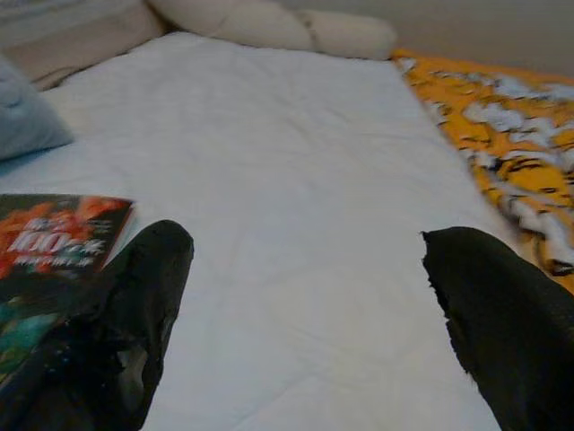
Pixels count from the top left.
Relative to point (230, 365), point (24, 110) is further back by 5.9 in.
From the camera's viewpoint, the farther of point (377, 166) and point (189, 91) is point (189, 91).
Measured from the camera, point (160, 178) is 18.7 in away.
The camera depth at point (291, 146) is 23.3 in.
Seen from the camera, point (361, 357) lies at a depth of 12.0 in.
The segment joining point (230, 365) and point (24, 110) has a length of 15.4 in.
